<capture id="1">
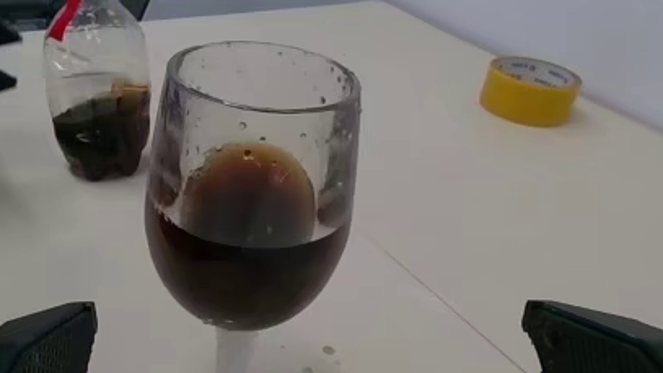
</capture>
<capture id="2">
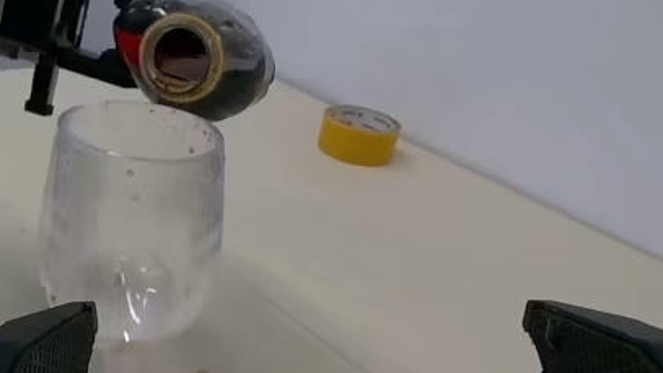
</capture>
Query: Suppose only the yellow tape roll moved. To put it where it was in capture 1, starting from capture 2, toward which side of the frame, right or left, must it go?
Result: right
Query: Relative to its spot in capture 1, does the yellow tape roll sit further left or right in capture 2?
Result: left
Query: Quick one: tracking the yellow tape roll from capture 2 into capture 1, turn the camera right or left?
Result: right
